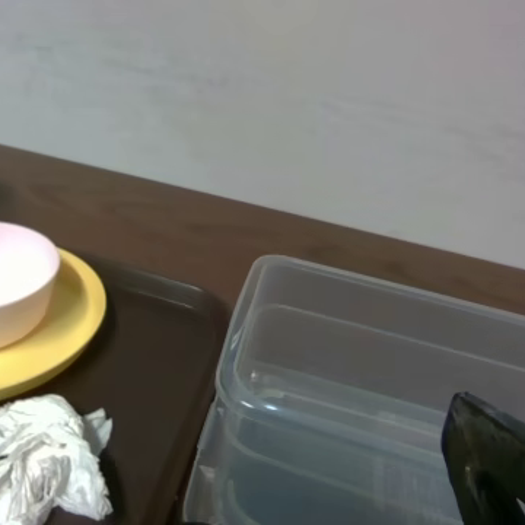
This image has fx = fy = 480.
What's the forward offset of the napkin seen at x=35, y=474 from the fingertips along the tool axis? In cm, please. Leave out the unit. 9.1
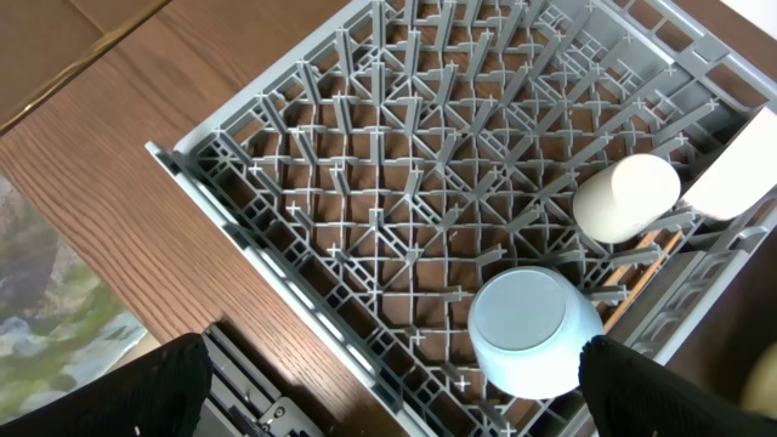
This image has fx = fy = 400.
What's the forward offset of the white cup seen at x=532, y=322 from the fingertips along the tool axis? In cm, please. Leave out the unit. 18.8
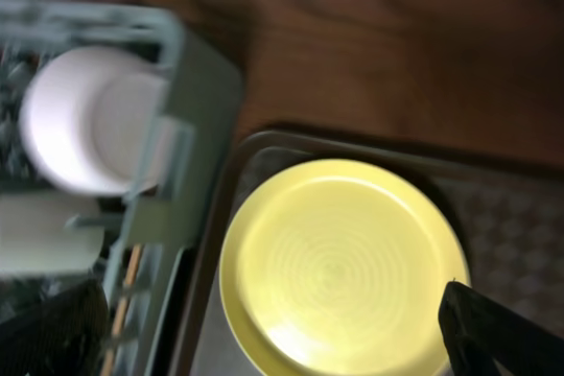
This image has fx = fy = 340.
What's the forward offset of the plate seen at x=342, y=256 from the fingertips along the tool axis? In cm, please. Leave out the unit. 14.8
